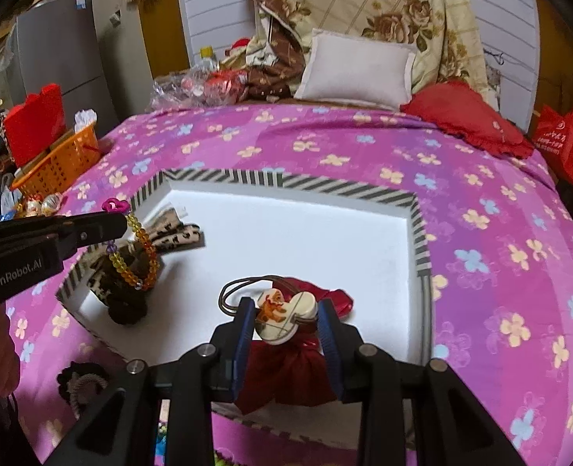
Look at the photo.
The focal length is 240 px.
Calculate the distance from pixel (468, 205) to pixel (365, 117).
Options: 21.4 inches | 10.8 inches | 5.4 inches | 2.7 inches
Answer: 10.8 inches
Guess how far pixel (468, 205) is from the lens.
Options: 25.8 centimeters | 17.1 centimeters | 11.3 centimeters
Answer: 25.8 centimeters
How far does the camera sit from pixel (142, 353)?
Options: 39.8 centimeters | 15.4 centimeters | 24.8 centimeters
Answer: 15.4 centimeters
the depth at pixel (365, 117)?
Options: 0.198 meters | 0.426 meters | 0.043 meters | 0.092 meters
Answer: 0.426 meters
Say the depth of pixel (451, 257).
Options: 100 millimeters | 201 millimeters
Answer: 201 millimeters
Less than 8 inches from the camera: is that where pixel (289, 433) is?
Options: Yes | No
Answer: Yes
